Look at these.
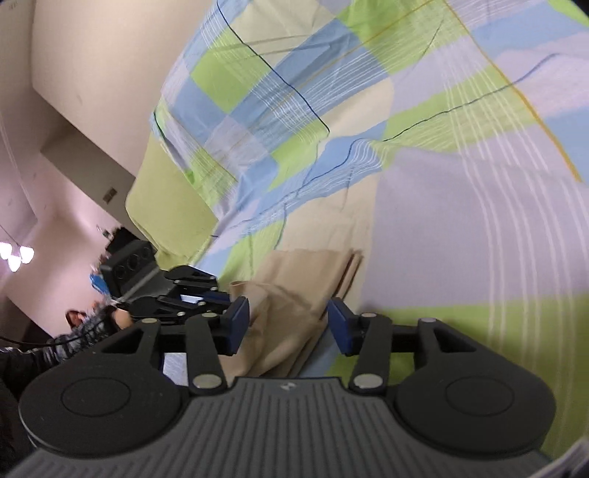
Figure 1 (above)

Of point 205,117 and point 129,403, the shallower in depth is point 129,403.
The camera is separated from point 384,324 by 90 mm.
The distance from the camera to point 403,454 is 33 mm.
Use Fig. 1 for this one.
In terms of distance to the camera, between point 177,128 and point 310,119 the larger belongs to point 177,128.
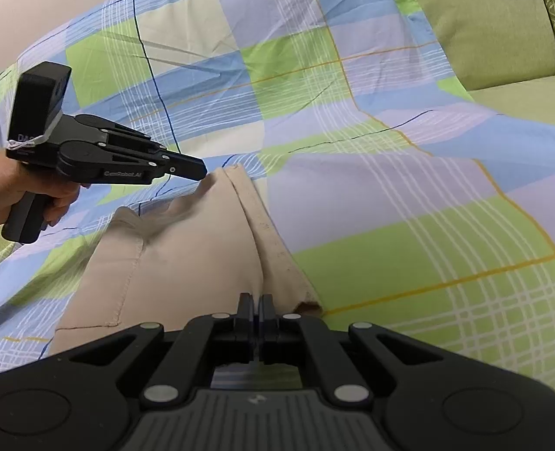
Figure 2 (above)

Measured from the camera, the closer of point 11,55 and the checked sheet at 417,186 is the checked sheet at 417,186.
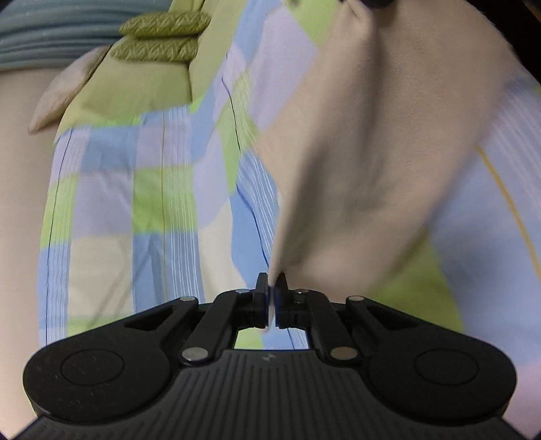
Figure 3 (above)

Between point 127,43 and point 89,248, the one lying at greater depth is point 127,43.
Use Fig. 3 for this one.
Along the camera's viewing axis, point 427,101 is 136 mm out.
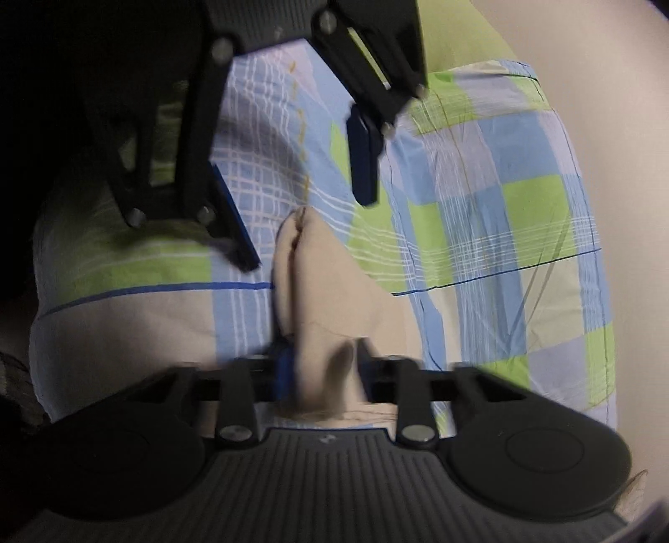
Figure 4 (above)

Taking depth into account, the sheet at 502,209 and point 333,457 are 598 mm apart.
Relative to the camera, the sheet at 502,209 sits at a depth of 526 mm.
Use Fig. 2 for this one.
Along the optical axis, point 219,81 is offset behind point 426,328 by 417 mm.
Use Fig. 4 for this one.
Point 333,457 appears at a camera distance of 51 mm.
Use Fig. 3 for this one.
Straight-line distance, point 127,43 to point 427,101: 1114 mm.
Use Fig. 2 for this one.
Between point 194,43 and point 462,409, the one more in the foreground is point 462,409.
